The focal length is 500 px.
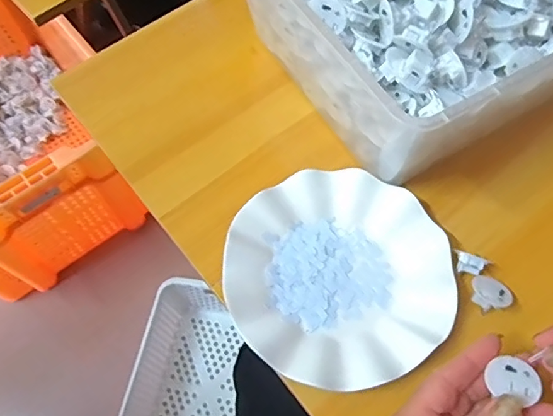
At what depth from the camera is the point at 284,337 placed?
0.40 meters

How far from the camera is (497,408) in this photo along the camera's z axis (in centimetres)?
29.9

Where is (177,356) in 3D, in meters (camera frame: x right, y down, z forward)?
(-0.175, 0.262, 0.891)

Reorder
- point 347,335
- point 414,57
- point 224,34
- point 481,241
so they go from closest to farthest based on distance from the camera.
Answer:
point 414,57 < point 347,335 < point 481,241 < point 224,34

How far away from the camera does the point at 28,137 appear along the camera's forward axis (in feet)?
3.56

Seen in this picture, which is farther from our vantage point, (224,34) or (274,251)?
(224,34)

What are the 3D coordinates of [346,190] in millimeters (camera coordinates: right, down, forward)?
(63, -16, 449)

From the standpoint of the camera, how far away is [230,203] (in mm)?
479

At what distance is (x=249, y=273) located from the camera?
0.42m

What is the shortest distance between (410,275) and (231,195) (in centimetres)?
18.2

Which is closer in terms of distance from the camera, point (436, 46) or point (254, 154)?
point (436, 46)

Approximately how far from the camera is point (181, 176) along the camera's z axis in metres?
0.48

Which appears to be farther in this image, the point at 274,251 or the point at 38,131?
the point at 38,131

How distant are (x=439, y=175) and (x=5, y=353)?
0.96m

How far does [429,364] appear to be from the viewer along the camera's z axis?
390 mm

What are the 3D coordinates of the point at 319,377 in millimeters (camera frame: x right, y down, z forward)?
(32, 127, 375)

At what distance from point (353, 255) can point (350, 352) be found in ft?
0.28

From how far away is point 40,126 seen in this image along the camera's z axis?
1.10 m

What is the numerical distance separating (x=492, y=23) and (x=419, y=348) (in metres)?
0.26

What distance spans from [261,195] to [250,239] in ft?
0.14

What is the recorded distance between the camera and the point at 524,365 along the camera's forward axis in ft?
1.05

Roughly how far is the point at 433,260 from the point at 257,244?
14.8cm

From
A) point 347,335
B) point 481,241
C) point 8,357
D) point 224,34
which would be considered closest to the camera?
point 347,335
